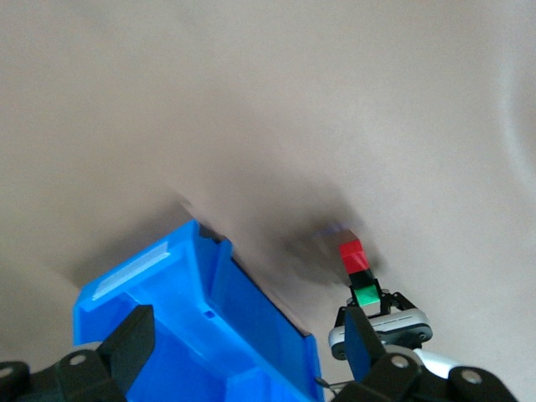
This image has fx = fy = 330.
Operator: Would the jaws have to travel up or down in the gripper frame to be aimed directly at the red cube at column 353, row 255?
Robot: Down.
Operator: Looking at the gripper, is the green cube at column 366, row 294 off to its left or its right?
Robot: Right.
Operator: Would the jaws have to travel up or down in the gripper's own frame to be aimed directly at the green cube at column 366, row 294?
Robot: Down.
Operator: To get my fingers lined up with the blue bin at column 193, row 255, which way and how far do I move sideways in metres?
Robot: Left 0.084 m.
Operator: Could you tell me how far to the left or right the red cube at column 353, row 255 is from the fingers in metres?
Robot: Right 0.129 m.
